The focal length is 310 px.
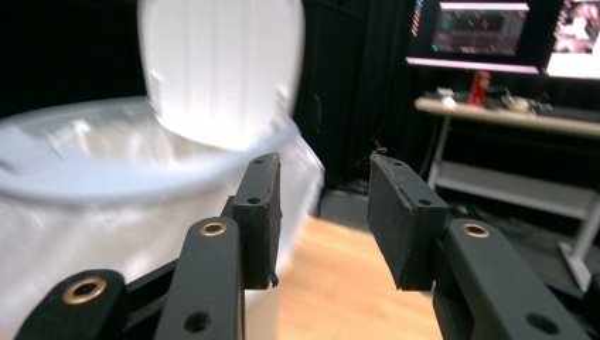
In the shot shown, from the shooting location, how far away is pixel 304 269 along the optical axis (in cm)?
45.9

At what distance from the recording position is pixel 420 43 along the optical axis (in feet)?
5.270

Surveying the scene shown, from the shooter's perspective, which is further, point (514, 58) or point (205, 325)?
point (514, 58)

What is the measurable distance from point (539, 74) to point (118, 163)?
1817 millimetres

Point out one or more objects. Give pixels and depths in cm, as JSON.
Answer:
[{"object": "blurred bin", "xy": [106, 176], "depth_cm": 14.7}]

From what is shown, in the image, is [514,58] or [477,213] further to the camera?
[477,213]

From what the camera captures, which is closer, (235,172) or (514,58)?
(235,172)

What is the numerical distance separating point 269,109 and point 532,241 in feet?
6.549

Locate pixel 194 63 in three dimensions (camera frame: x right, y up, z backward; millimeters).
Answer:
(-95, 97, -279)

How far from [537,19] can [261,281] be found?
6.010 ft

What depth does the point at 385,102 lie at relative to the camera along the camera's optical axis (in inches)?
79.19

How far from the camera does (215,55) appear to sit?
0.267 meters

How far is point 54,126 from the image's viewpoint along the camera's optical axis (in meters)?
0.242

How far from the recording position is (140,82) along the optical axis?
1191 millimetres

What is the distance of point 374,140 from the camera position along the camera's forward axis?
6.981 feet

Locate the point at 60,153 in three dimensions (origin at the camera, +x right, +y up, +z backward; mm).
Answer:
(-126, 9, -161)

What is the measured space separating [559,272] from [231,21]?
73.85 inches

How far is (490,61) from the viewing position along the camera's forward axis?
59.07 inches
